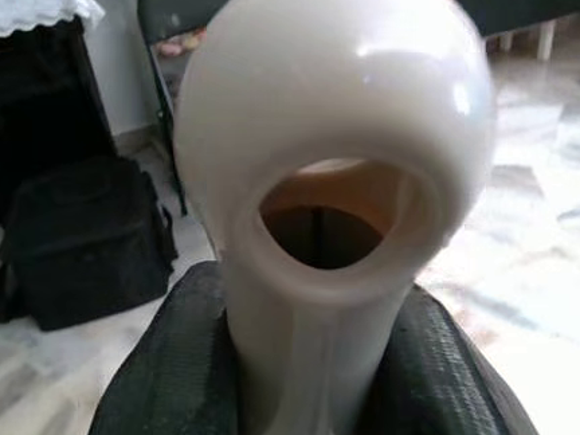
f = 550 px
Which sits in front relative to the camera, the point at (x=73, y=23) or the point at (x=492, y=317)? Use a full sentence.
Looking at the point at (x=73, y=23) and the point at (x=492, y=317), the camera sits closer to the point at (x=492, y=317).
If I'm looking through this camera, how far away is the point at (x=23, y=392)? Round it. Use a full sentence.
From the lens, the point at (x=23, y=392) is about 1.14 meters away.
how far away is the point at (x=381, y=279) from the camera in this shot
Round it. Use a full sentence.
Seen from the camera, the point at (x=381, y=279) lies at a depth of 0.06 meters.
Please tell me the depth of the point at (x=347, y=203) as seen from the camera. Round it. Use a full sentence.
Along the camera's viewing axis, the point at (x=347, y=203) is 0.06 meters out.
